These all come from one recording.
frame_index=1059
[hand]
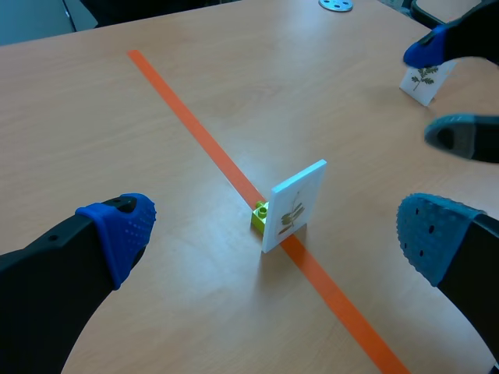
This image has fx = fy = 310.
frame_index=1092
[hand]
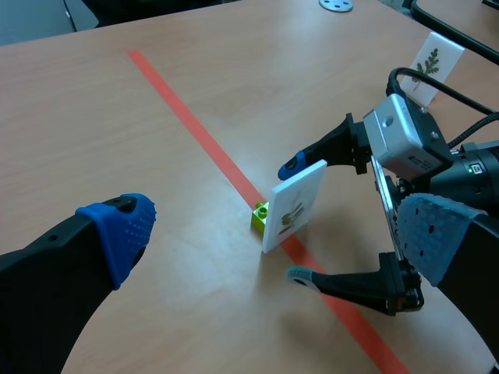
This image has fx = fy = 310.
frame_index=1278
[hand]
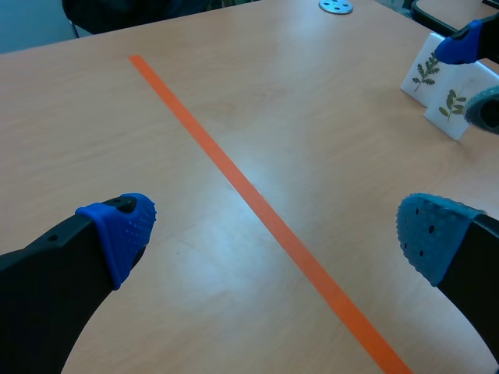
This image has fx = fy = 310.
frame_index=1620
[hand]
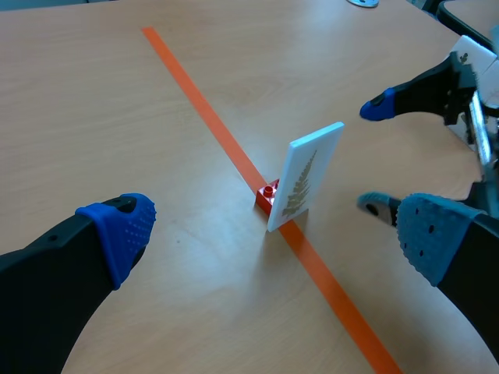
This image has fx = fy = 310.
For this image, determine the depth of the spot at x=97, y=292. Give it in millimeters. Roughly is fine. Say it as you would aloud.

Eighty-seven millimetres

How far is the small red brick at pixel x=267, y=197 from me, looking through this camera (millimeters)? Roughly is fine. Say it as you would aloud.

Two hundred ninety-six millimetres

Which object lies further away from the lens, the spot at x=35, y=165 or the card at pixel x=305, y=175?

The spot at x=35, y=165

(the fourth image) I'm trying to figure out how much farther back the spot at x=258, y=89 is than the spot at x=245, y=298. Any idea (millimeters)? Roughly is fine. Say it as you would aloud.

One hundred forty-two millimetres

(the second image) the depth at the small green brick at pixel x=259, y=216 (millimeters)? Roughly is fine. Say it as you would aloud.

Three hundred four millimetres

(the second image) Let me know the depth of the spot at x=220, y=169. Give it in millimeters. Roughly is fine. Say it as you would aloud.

Three hundred forty-nine millimetres

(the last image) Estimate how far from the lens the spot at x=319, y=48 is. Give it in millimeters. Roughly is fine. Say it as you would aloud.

Four hundred sixty-nine millimetres

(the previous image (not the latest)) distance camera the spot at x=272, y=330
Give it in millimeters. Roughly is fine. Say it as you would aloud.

Two hundred fifty-nine millimetres

